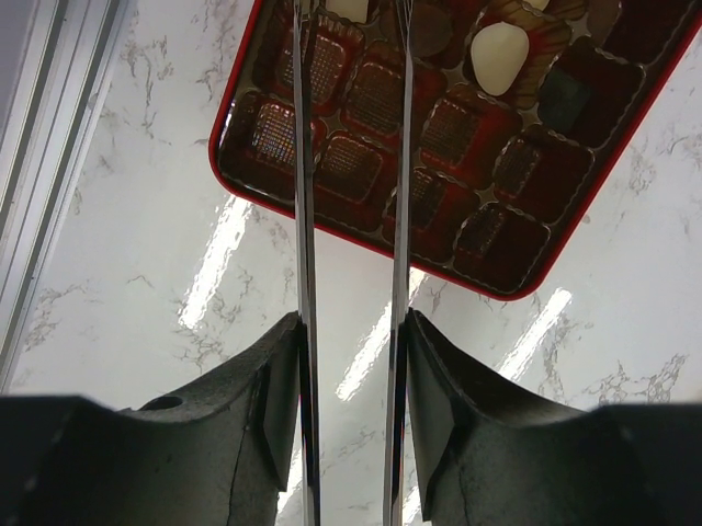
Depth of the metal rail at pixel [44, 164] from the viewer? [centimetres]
24.6 centimetres

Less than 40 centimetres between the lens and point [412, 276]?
Yep

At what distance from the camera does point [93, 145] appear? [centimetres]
24.3 centimetres

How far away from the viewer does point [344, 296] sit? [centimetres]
28.8 centimetres

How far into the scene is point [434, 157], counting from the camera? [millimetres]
252 millimetres

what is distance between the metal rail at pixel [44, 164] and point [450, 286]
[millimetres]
258 millimetres

